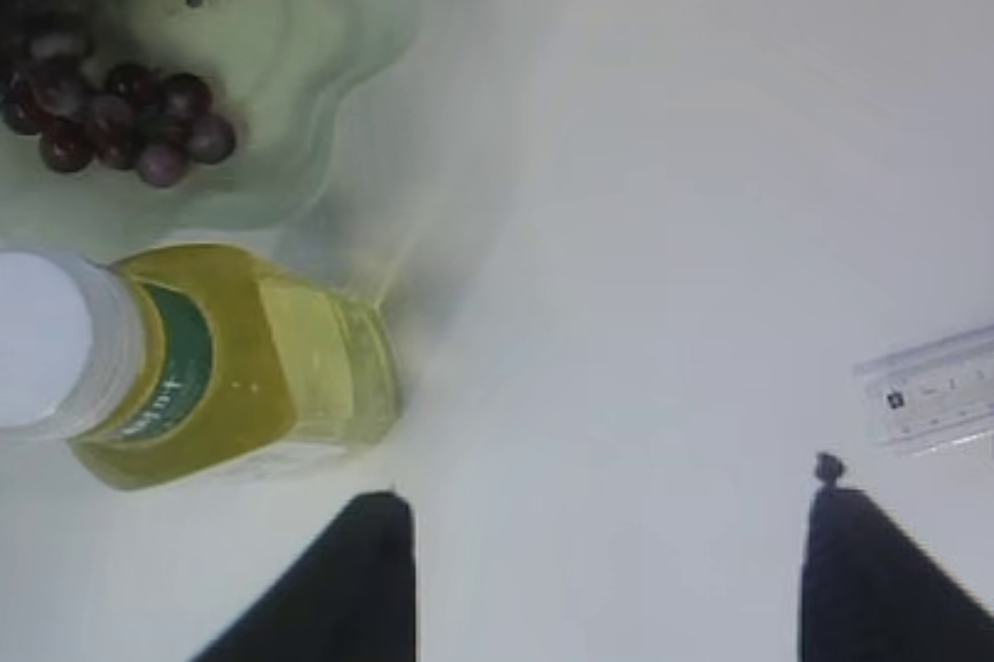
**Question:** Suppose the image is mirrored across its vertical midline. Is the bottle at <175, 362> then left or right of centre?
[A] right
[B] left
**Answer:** A

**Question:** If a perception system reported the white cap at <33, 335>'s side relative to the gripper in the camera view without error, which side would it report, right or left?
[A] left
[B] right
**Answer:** A

